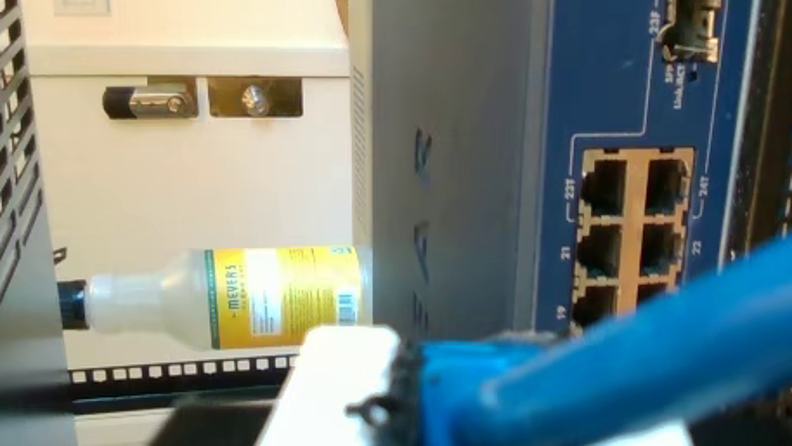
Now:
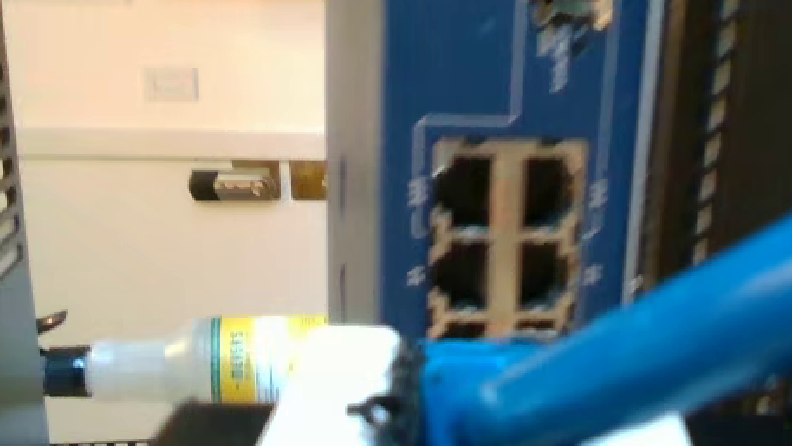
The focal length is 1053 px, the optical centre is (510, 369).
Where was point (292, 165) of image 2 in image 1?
[209, 81]
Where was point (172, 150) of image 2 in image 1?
[85, 67]
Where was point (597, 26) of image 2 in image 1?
[709, 60]
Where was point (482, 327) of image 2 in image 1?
[614, 289]
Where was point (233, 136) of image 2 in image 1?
[147, 51]
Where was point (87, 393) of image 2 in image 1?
[87, 325]
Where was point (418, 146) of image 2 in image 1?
[572, 154]
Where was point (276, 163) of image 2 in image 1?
[193, 79]
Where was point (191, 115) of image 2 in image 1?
[102, 29]
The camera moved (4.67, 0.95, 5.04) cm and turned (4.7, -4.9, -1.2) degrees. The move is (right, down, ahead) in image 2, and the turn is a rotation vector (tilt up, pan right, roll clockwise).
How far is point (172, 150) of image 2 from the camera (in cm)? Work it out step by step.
Same point in image 1: (85, 67)
Lens distortion: small
With the camera's turn undone = (85, 67) rotated by (-4.7, 4.9, 1.2) degrees = (199, 159)
Disparity in x = 199 - 172 = 27 px
Pixels from centre = 199 - 510 = -311 px
Depth = (focal length · move right - pixels from centre · move ahead) / disparity = (1053 · 4.67 - (-311) · 5.04) / 27 = (4917.51 - (-1567.44)) / 27 = 6484.95 / 27 = 240.2 cm
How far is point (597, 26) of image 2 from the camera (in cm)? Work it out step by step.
Same point in image 1: (709, 60)
Lens distortion: small
With the camera's turn undone = (709, 60) rotated by (-4.7, 4.9, 1.2) degrees = (805, 152)
Disparity in x = 805 - 597 = 208 px
Pixels from centre = 805 - 510 = 295 px
Depth = (focal length · move right - pixels from centre · move ahead) / disparity = (1053 · 4.67 - 295 · 5.04) / 208 = (4917.51 - 1486.8) / 208 = 3430.71 / 208 = 16.5 cm
